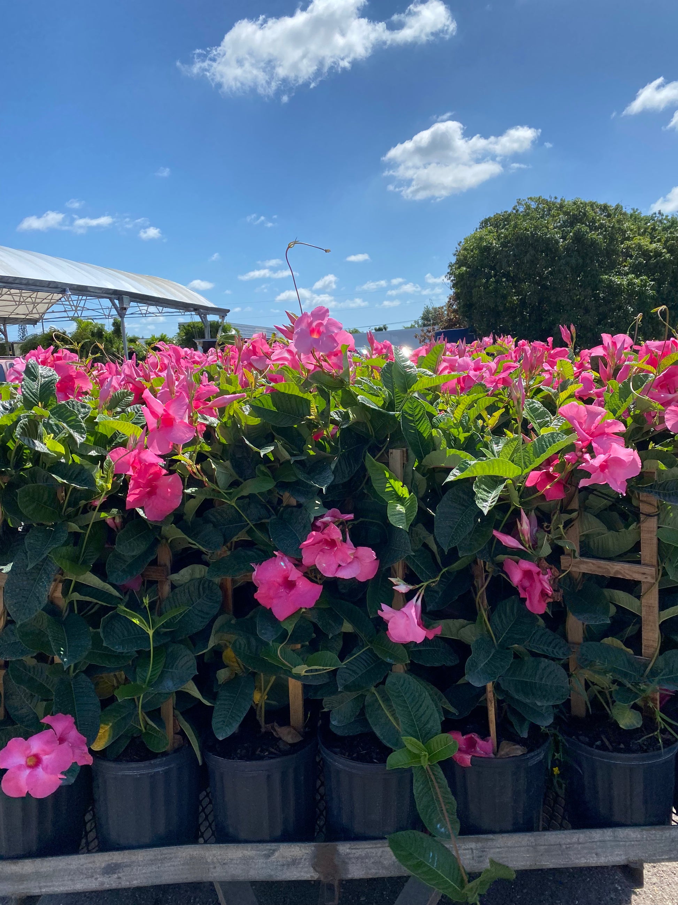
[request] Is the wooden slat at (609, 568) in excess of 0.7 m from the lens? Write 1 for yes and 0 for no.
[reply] 1
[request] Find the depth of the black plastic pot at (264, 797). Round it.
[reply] 1.5 m
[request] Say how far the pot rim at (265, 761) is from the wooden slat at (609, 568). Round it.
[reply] 0.7 m
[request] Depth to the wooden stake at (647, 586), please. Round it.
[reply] 1.4 m
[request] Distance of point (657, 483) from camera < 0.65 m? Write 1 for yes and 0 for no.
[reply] 0
